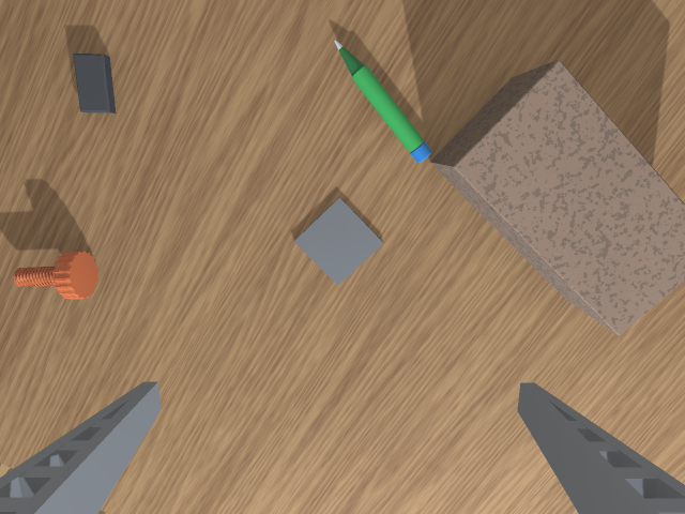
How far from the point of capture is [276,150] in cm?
34.3

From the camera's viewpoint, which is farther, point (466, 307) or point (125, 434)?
point (466, 307)

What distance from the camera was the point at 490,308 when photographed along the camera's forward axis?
0.376 metres

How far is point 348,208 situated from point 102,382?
274mm

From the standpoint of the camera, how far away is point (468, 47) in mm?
324

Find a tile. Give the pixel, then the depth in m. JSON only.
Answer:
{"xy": [338, 241], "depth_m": 0.357}

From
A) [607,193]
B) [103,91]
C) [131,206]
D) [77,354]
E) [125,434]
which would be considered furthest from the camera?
[77,354]

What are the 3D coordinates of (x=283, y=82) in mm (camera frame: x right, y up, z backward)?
(-45, 132, -331)

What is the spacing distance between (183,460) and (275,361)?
139 millimetres

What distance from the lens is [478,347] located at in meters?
0.386

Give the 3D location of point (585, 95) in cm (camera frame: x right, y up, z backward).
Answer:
(14.6, 9.7, -26.1)

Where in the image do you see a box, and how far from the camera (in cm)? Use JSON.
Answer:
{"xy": [572, 195], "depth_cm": 27.6}

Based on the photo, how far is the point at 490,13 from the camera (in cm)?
31.9

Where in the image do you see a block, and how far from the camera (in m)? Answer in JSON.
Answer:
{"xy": [94, 82], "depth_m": 0.320}

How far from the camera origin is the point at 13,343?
0.385 m

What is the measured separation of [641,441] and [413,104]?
0.376m

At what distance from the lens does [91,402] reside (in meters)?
0.399

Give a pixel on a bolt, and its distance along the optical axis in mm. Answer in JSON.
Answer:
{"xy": [66, 275], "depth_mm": 331}

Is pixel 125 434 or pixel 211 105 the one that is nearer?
pixel 125 434

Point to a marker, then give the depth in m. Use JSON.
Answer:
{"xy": [385, 106], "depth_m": 0.321}

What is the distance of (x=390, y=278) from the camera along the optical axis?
0.370 metres

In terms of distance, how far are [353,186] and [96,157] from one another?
8.06 inches
